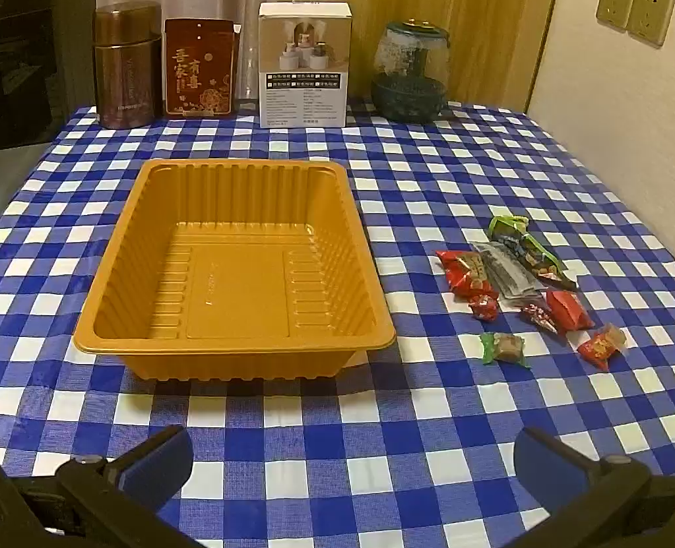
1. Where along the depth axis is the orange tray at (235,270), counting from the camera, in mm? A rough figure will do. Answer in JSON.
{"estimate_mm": 465}
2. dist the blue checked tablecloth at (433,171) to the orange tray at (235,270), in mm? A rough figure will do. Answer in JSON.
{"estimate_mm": 334}
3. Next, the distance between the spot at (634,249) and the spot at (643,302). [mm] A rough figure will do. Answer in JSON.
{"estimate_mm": 113}
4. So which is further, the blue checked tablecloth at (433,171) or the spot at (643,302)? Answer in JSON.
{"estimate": "blue checked tablecloth at (433,171)"}
